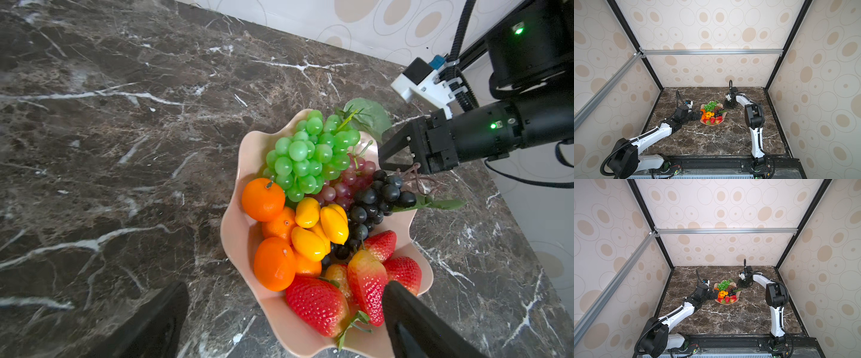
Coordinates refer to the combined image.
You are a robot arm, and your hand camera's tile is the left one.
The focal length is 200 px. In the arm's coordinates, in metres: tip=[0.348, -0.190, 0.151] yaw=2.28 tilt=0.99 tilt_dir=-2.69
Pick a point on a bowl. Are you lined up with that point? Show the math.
Bowl: at (241, 229)
Spot straight below the gripper: (234, 292)
Gap right in the image ≈ -0.006 m, ignoring height (the point only appears right of the landing spot because of the viewpoint)
Gap up in the image ≈ 0.053 m
Image right, in the arm's axes = (cos(yaw), sin(yaw)) = (cos(2.28), sin(2.28)) = (-0.651, 0.759)
Image up, in the arm's axes = (-sin(yaw), cos(yaw)) = (-0.759, -0.651)
Move = gap right · image right + gap up · image up = -0.006 · (-0.651, 0.759) + 0.053 · (-0.759, -0.651) = (-0.036, -0.039) m
Goal = tip + move = (0.348, -0.190) + (-0.036, -0.039) = (0.312, -0.229) m
Length of the move = √((-0.036)² + (-0.039)²) = 0.053 m
Lined up (within 0.02 m)? 0.053 ≥ 0.02, so no
